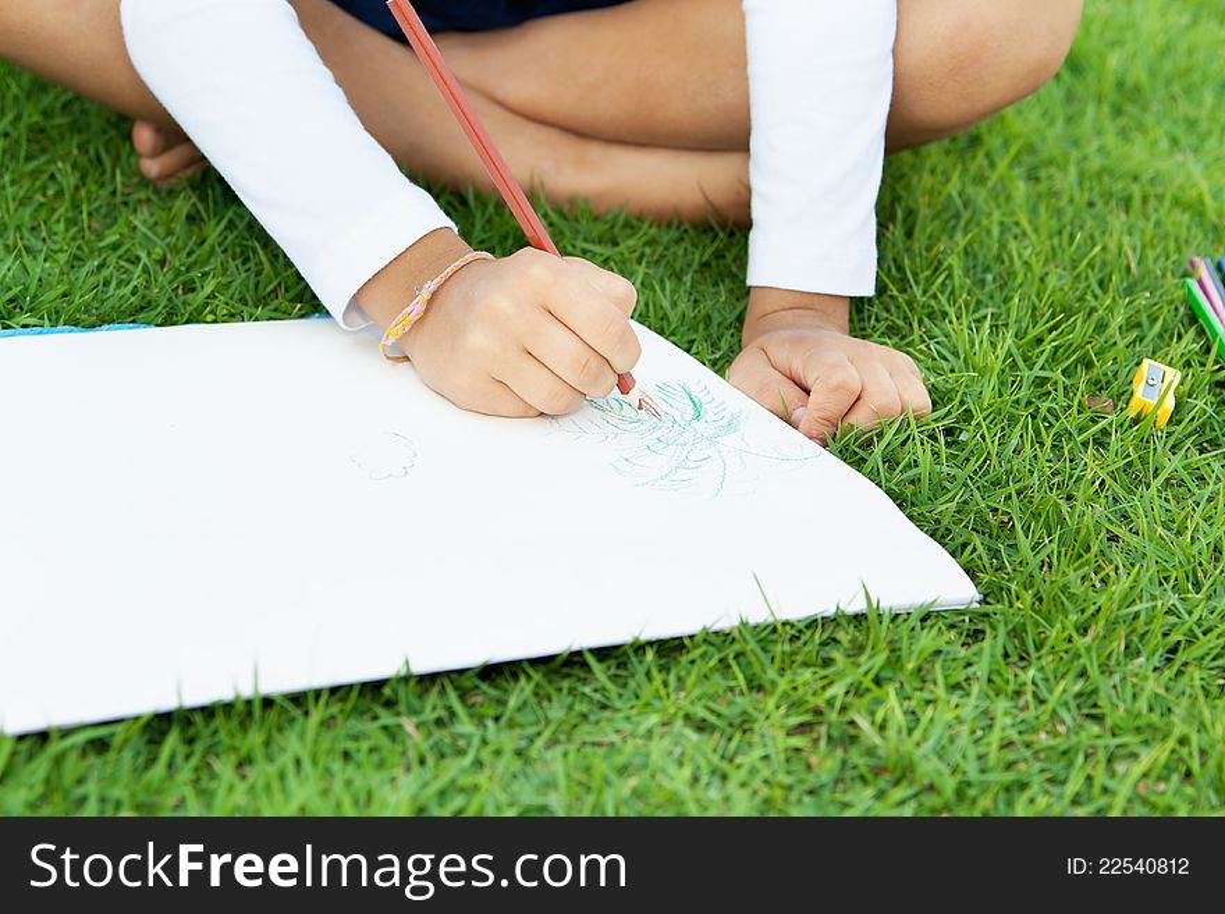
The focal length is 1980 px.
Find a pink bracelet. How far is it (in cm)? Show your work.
Position in the image: (423, 303)
Opposite edges: (380, 351), (473, 251)
Size in pixels = sqrt((473 - 380)^2 + (351 - 251)^2) = 137 px
Physical size ≈ 5.1 cm
Depth = focal length * physical size / size in pixels = 1980 * 5.1 / 137 = 73.7 cm
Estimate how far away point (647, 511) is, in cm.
69.4
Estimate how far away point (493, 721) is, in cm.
63.1
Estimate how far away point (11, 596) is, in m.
0.630
